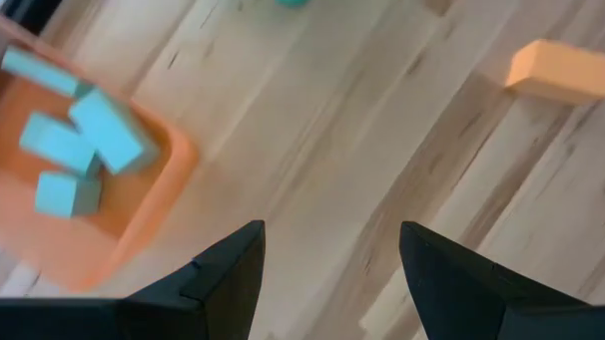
Would denying that the teal block located at column 105, row 122 is to the right of the plain wood block located at column 562, row 73 be a mistake?
Answer: no
Which side edge of the image does the plain wood block located at column 562, row 73 manage to be nearer to than the teal block located at column 105, row 122, left or right?
Answer: right
Nudging the orange bin located at column 81, row 247 so it sits further from the image's vertical centre line means moving it which way, left or right?
Answer: left
